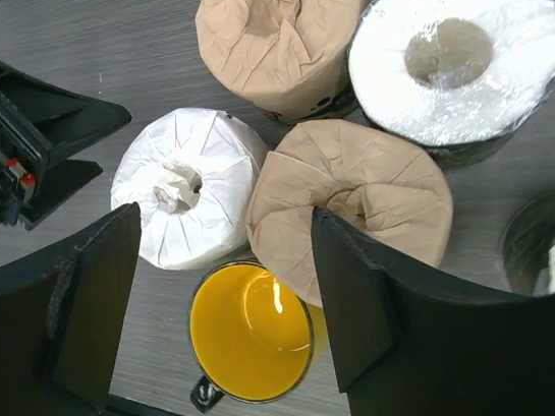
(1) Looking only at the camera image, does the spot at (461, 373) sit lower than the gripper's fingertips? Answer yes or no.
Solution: Yes
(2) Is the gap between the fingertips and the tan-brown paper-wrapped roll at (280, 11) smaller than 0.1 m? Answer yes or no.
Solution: No
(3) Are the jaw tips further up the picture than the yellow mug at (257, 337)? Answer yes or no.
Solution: Yes
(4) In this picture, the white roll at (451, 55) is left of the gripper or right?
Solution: right
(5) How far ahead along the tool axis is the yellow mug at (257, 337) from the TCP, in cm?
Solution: 2.2
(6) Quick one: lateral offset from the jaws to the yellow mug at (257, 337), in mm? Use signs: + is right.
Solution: 24
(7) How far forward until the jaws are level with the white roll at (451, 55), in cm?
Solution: 9.5
